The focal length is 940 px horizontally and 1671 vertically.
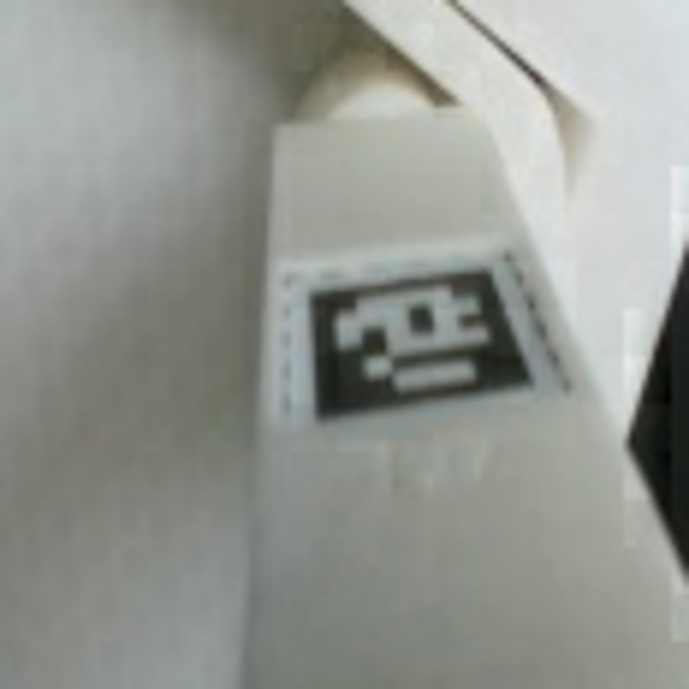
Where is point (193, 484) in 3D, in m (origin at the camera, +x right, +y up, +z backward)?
(-0.029, -0.015, -0.180)

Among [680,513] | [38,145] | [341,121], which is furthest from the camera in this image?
[680,513]

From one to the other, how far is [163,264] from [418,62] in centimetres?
5.5

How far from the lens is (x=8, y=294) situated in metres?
0.171

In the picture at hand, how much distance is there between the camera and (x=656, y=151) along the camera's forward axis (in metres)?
0.149

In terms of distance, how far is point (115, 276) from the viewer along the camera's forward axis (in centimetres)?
17.2

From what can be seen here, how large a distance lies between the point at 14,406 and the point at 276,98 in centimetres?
5.7

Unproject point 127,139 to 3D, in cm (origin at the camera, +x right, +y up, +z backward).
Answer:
(-3.8, 2.0, -16.8)

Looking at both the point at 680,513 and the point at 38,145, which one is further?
the point at 680,513

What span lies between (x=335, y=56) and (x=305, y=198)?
49 millimetres

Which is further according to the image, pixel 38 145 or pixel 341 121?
pixel 38 145

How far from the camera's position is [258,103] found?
6.62 inches

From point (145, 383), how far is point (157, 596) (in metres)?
0.024

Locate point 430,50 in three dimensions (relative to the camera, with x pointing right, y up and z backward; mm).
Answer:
(13, 25, -143)

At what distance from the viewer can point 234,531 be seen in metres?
0.182

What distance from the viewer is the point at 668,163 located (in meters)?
0.150

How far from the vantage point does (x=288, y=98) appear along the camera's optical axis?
0.168 metres

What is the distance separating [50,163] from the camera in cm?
16.7

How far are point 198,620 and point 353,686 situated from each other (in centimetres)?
12.1

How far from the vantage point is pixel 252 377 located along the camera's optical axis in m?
0.177

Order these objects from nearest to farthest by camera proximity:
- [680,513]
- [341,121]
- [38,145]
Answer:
[341,121] → [38,145] → [680,513]

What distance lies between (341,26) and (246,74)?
0.017m
